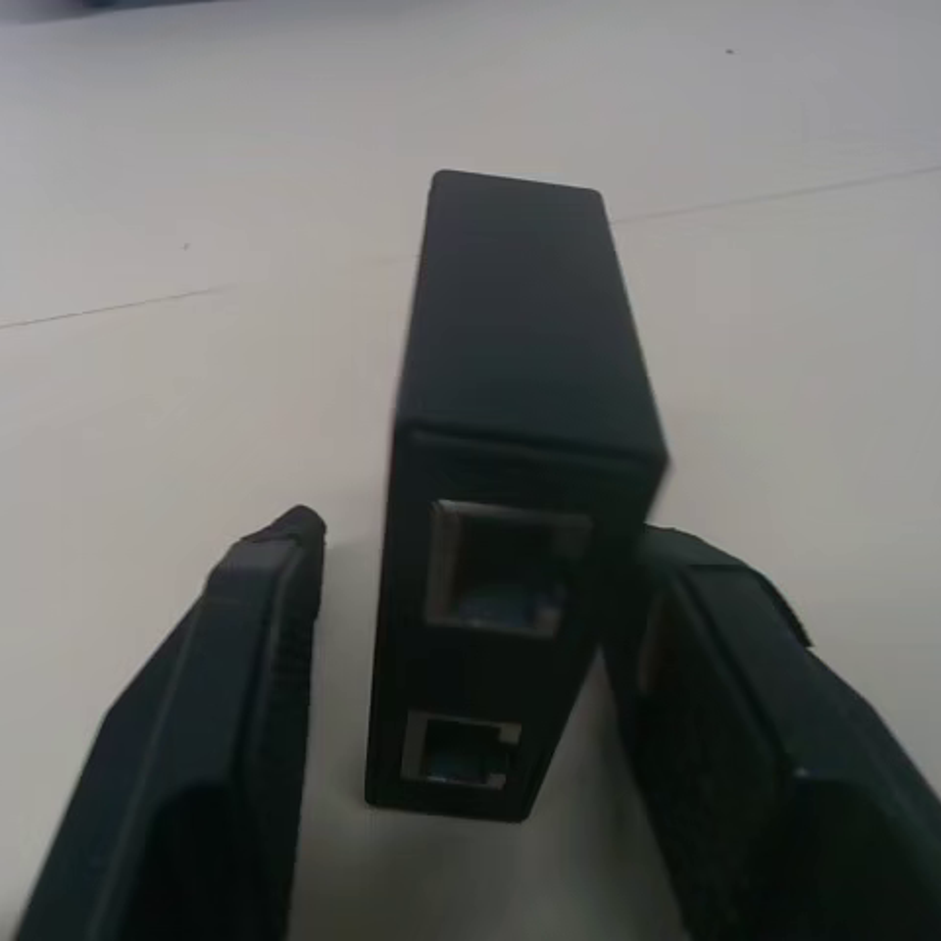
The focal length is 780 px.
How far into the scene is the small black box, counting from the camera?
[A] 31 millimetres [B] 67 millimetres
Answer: B
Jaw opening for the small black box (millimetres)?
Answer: 22 millimetres
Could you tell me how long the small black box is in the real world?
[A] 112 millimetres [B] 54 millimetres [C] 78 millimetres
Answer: C
